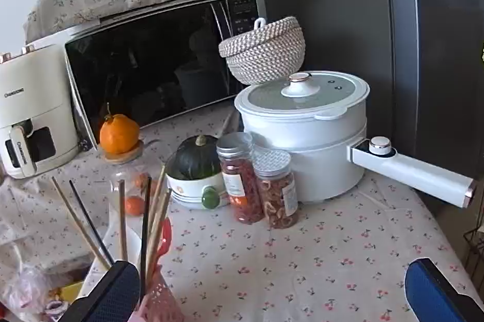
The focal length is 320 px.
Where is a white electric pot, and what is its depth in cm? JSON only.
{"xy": [311, 114], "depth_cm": 45.0}
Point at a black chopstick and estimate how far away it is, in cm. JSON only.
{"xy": [106, 254], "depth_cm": 35.3}
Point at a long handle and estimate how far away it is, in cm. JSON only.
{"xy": [17, 135], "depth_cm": 51.5}
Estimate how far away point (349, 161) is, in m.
0.52
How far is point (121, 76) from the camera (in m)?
0.60
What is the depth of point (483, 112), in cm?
82.1
